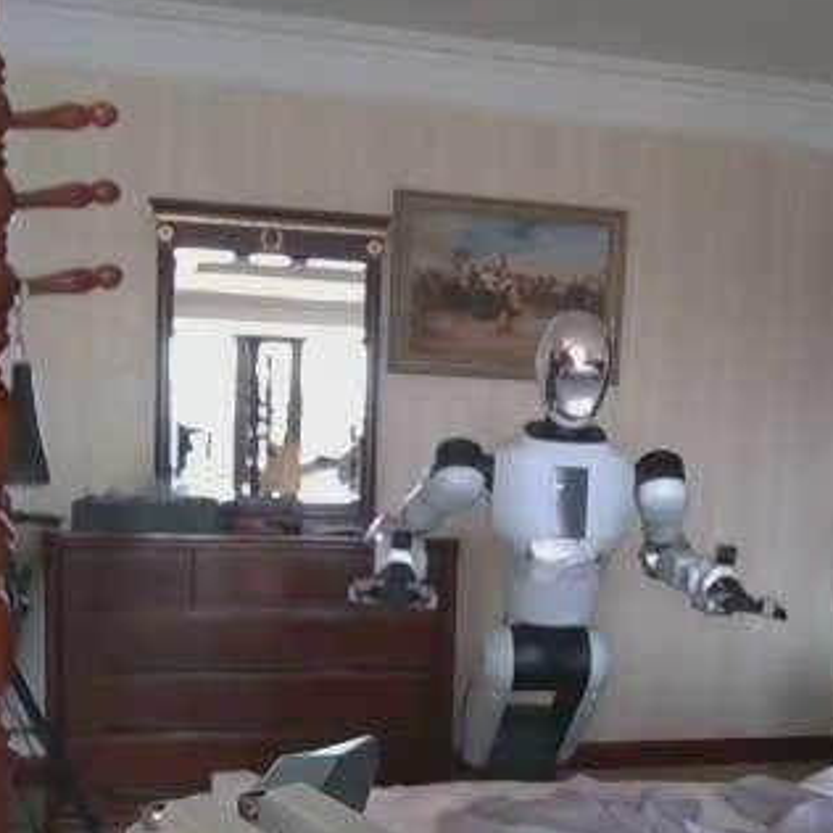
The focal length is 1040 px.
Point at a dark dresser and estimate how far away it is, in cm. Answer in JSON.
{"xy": [228, 668], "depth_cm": 304.3}
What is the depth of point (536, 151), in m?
3.590
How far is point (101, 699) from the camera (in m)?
2.960
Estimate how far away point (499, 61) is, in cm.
353.6
